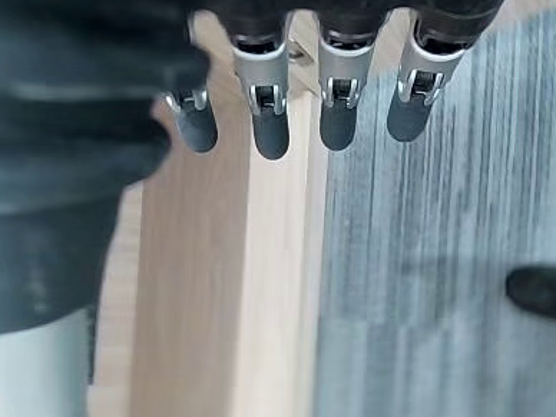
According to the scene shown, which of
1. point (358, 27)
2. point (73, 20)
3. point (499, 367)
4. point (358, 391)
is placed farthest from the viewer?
point (358, 391)

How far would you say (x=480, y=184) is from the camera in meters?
0.616

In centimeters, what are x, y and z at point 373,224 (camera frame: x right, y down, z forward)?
(14.2, 2.5, 68.1)

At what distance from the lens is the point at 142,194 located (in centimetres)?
82.0

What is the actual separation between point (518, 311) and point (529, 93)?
276mm

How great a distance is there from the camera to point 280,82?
152mm

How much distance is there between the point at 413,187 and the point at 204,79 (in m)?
0.626

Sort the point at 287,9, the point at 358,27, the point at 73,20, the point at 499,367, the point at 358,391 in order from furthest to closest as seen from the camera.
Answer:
1. the point at 358,391
2. the point at 499,367
3. the point at 358,27
4. the point at 287,9
5. the point at 73,20

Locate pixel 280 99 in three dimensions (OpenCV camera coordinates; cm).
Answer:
(0.1, -3.7, 16.1)

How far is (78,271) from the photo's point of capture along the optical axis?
57 mm

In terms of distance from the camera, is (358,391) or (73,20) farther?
(358,391)

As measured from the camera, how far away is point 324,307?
0.699 metres

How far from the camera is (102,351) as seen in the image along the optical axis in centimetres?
71.9

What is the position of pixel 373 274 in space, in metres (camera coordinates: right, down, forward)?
(0.141, 0.099, 0.669)

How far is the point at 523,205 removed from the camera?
1.926ft

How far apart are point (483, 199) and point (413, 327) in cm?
19.5

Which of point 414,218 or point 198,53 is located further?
point 414,218

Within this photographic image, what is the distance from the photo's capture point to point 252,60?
0.138m

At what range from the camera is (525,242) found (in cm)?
58.0

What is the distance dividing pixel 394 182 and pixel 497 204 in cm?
13.8

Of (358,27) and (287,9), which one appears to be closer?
(287,9)

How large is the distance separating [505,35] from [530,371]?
432 mm

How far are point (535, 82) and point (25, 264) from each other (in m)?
0.675
